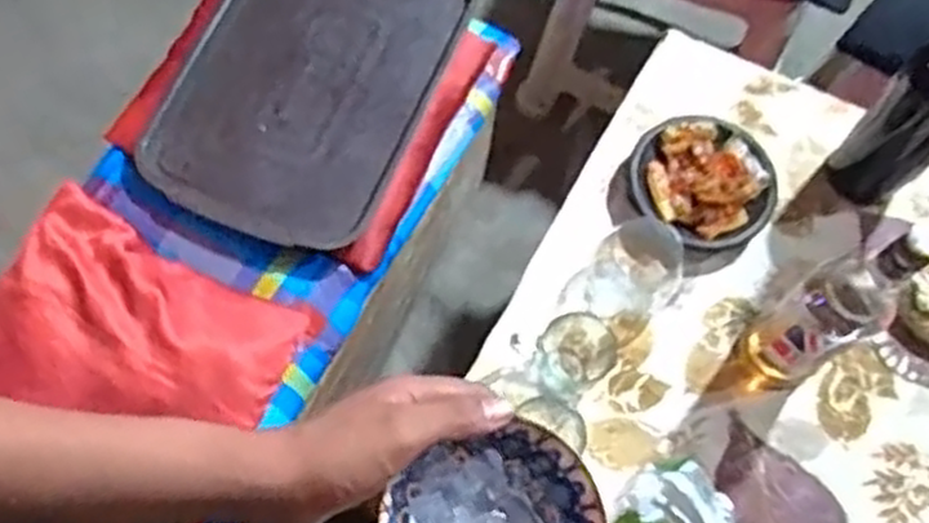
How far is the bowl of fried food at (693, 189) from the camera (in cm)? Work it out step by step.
Edges: (626, 183), (777, 184)
Actual size: about 16.2 cm
Size in the image = sqrt((777 - 626)^2 + (184 - 183)^2) = 151 px
Focal length: about 860 px
Depth = focal length * actual size / size in the image = 860 * 16.2 / 151 = 92.3 cm
